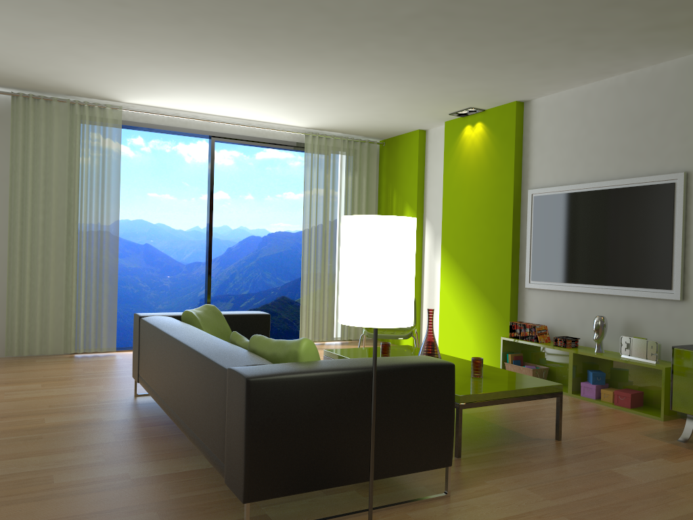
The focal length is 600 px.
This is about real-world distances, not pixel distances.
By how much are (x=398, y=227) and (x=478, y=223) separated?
4267 millimetres

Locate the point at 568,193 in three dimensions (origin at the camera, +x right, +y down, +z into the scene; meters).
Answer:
(1.96, -0.58, 5.29)

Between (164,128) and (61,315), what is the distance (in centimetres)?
226

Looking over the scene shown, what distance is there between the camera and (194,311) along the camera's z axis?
430 cm

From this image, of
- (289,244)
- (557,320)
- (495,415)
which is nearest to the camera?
(495,415)

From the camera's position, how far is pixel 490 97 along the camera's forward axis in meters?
5.67

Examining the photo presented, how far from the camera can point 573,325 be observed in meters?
5.25

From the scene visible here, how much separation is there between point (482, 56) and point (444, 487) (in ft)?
10.4

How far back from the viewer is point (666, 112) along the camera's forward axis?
4533mm

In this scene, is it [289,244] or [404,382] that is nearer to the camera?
[404,382]

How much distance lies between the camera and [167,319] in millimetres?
4148

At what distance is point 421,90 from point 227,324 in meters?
2.78

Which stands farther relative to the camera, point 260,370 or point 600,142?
point 600,142

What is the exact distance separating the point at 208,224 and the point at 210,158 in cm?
77

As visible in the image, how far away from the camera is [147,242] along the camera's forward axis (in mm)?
12559

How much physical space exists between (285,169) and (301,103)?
7.28m

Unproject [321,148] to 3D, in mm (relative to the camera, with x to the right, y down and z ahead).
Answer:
(-314, -1379, 7433)

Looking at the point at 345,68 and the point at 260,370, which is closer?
the point at 260,370

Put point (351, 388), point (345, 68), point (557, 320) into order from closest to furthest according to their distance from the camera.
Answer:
point (351, 388), point (345, 68), point (557, 320)

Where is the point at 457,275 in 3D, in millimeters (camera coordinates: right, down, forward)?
(1199, 172, 6501)

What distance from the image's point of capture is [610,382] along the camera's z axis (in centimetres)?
487

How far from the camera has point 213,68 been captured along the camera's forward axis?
5017 mm

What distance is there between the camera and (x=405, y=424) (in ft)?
8.57
